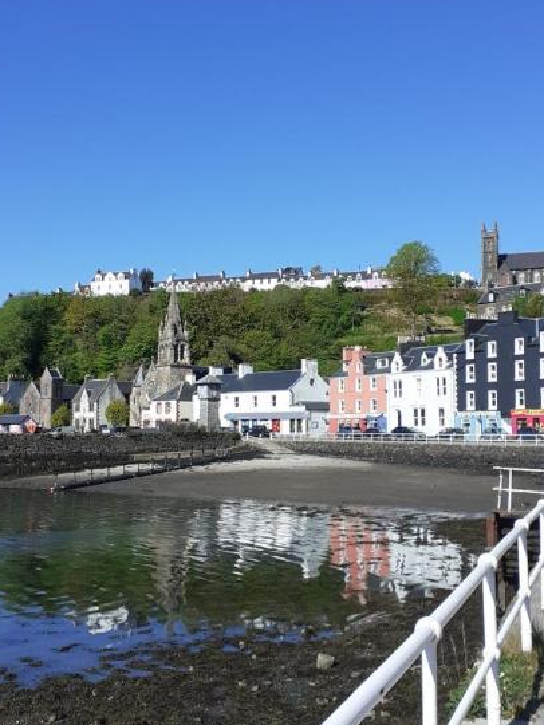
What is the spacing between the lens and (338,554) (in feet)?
84.8

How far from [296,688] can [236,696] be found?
0.87 m

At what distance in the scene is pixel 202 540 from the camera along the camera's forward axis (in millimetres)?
29671

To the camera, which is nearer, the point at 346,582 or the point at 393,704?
the point at 393,704

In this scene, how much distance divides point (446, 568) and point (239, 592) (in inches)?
242

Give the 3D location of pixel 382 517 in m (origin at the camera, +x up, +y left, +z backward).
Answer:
(-6.38, -4.50, -35.90)

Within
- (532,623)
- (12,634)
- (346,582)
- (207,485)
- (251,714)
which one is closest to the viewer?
(532,623)

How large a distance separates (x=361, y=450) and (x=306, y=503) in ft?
113

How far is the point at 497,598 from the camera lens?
51.5ft

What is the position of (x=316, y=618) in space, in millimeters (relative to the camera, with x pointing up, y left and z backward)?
(-4975, -867, -16986)

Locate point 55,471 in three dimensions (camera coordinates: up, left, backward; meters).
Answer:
(-8.95, 17.74, -71.32)

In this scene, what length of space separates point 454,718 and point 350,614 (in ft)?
40.5

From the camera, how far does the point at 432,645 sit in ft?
14.9

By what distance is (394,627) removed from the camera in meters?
15.8

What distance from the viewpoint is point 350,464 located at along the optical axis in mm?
69570

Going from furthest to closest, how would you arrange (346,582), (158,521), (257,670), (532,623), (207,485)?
(207,485) → (158,521) → (346,582) → (257,670) → (532,623)

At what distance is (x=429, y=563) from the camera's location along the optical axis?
2399 centimetres

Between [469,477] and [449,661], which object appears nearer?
[449,661]

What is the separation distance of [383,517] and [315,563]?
12.2 metres

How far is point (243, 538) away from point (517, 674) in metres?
22.9

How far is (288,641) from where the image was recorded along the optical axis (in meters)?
15.1

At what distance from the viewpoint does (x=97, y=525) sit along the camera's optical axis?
35.3 metres

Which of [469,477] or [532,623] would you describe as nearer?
[532,623]
